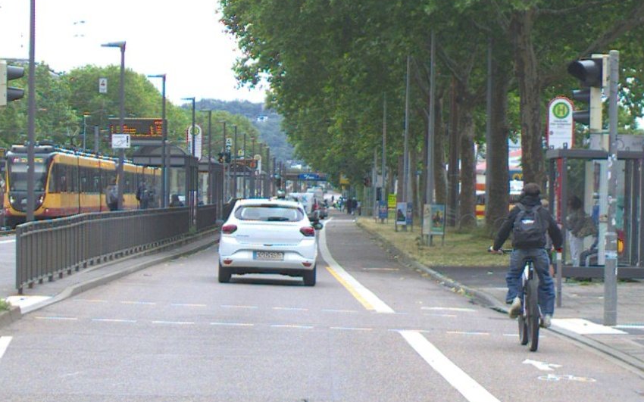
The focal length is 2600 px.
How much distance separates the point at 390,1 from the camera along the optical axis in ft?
241

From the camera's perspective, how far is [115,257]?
47316 mm

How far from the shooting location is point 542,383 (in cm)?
2316

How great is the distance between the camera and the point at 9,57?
33309 millimetres

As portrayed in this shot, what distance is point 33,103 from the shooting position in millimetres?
33217

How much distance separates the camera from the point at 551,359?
26626mm

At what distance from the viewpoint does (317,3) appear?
2512 inches

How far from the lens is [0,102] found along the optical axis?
109 ft

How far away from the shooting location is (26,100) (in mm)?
33159
